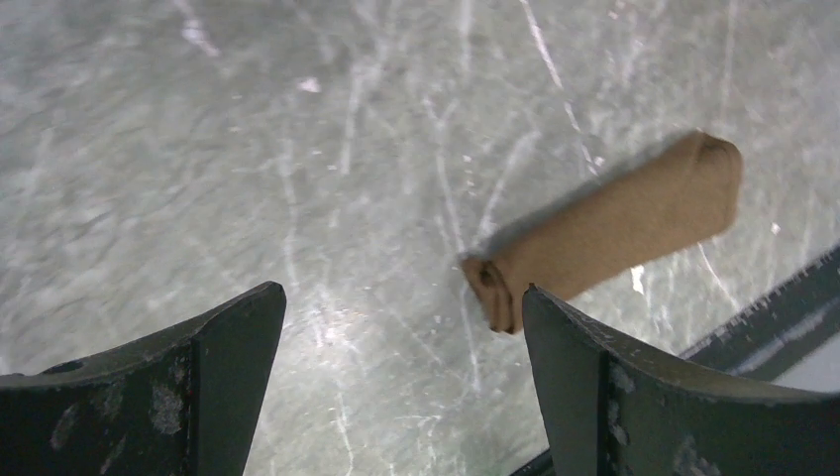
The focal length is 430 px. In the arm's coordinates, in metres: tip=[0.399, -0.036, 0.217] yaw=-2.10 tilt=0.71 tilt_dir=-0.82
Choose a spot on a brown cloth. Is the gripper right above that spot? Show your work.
Brown cloth: pixel (663, 208)
Going straight down, the gripper lands at: (352, 208)
Gap right in the image ≈ 0.275 m
Gap up in the image ≈ -0.003 m
Image right, in the arm's axes = (cos(yaw), sin(yaw)) = (cos(-2.10), sin(-2.10)) = (-0.505, -0.863)
Image up, in the arm's axes = (-sin(yaw), cos(yaw)) = (0.863, -0.505)
Move = gap right · image right + gap up · image up = 0.275 · (-0.505, -0.863) + (-0.003) · (0.863, -0.505) = (-0.141, -0.236) m
Target = tip + move = (0.399, -0.036) + (-0.141, -0.236) = (0.258, -0.272) m
Length of the move = √((-0.141)² + (-0.236)²) = 0.275 m
Lined up (within 0.02 m)? 0.275 ≥ 0.02, so no
